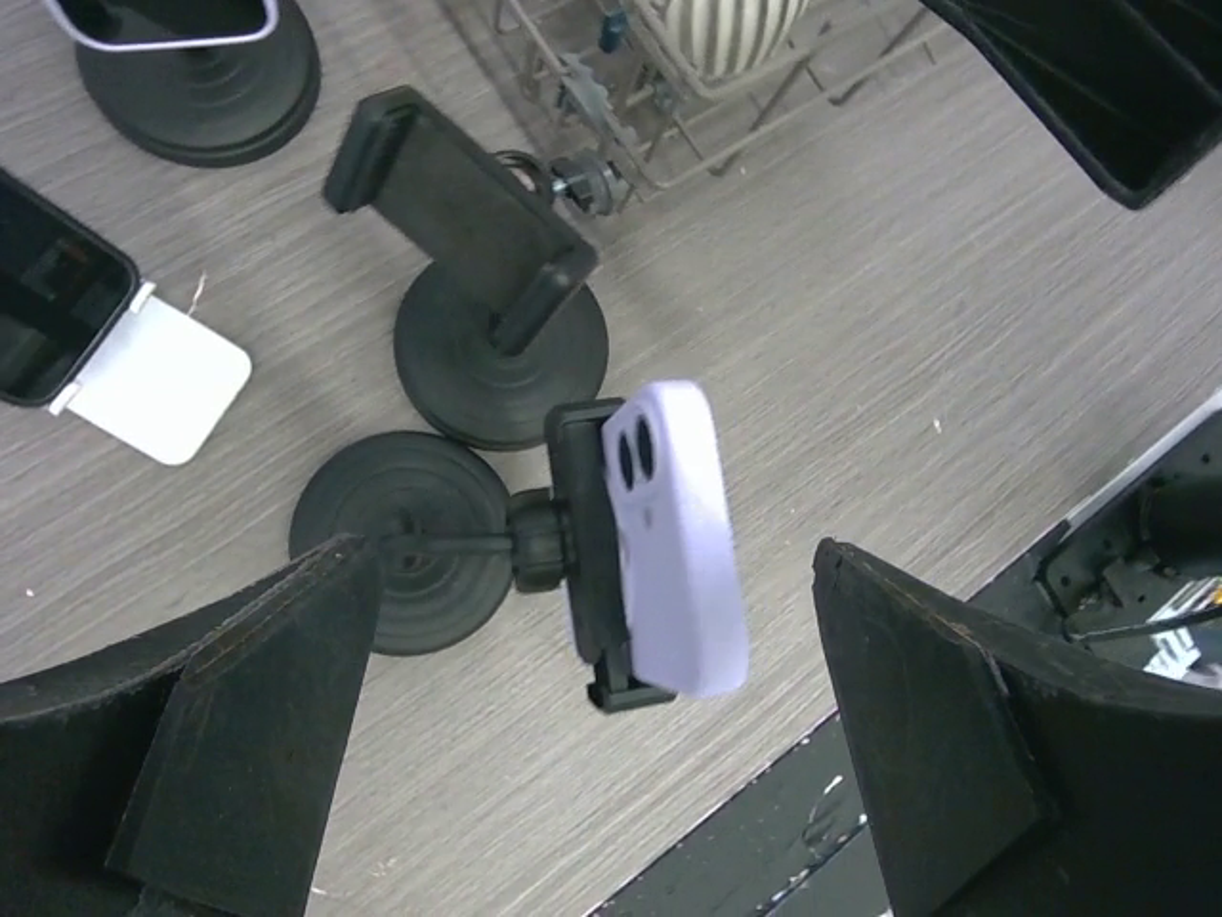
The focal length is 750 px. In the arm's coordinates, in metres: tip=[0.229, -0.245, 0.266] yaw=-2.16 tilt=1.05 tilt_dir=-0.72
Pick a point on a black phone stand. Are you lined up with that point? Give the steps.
Black phone stand: at (527, 535)
Spot straight below the gripper: (547, 562)
Offset right in the image ≈ -0.006 m
Offset up in the image ≈ 0.007 m
Image right, in the arm's axes = (cos(yaw), sin(yaw)) = (cos(-2.16), sin(-2.16)) = (-0.556, -0.831)
Image up, in the arm's axes = (-sin(yaw), cos(yaw)) = (0.831, -0.556)
Move = offset right × image right + offset up × image up = -0.006 × (-0.556, -0.831) + 0.007 × (0.831, -0.556) = (0.009, 0.001) m
Goal = tip + move = (0.229, -0.245) + (0.009, 0.001) = (0.238, -0.244) m
Length of the move = √(0.009² + 0.001²) = 0.009 m
Lined up (within 0.02 m)? 0.009 < 0.02, so yes
